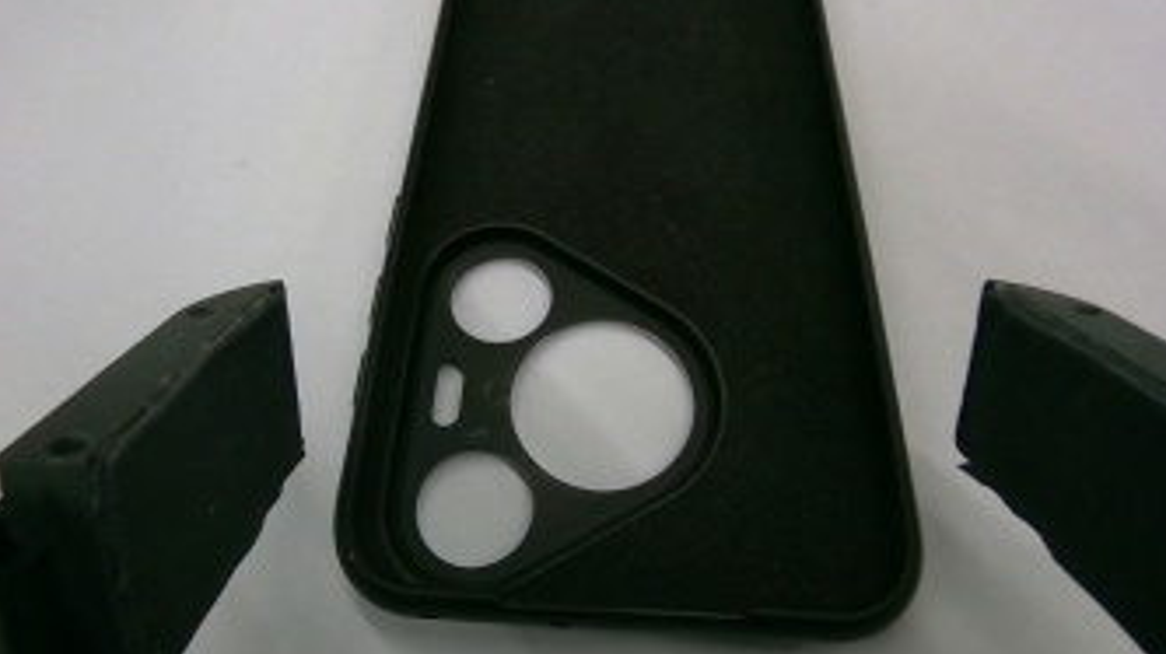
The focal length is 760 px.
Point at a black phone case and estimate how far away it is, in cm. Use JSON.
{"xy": [628, 155], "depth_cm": 14.8}
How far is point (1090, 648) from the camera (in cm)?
10.1
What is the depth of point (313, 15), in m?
0.176
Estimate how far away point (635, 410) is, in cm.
12.3
